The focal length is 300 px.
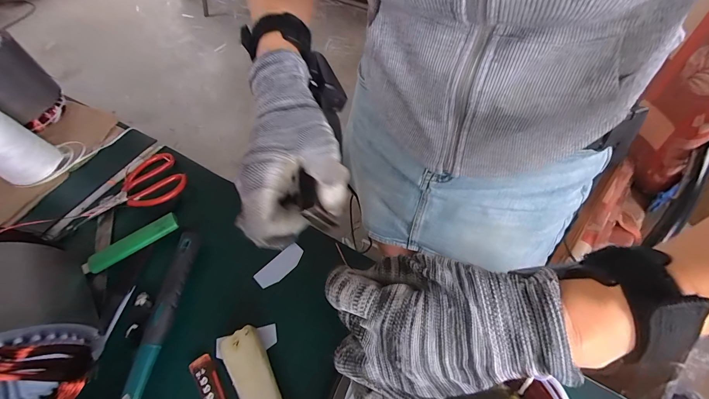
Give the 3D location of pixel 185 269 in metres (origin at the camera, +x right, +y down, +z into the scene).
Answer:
(-0.215, 0.089, 0.383)

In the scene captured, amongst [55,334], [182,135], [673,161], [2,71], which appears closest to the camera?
[55,334]

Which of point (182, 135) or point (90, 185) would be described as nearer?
point (90, 185)

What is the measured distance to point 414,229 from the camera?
489 mm

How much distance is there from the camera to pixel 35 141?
47.5cm

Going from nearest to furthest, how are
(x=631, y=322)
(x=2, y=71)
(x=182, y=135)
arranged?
(x=631, y=322), (x=2, y=71), (x=182, y=135)

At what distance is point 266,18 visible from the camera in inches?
9.71

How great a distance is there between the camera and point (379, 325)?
0.512 feet

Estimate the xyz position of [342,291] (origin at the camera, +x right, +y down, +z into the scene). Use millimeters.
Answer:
(-7, 51, 166)

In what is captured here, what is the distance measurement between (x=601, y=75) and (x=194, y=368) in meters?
0.465

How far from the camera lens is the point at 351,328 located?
0.581ft

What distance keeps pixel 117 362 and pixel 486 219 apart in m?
0.474

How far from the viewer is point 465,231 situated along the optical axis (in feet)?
1.458

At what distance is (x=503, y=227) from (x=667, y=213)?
0.353 m

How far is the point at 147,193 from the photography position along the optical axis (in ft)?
1.492

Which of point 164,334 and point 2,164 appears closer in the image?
point 164,334

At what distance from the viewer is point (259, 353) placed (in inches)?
12.77

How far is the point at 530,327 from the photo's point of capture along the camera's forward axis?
14.9 cm

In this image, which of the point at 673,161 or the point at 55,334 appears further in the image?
the point at 673,161

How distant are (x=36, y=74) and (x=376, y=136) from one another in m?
0.688

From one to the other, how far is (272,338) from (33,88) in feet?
2.220

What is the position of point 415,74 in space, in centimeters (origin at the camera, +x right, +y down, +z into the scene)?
(5.6, -11.6, 28.0)

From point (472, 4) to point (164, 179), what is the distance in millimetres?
473
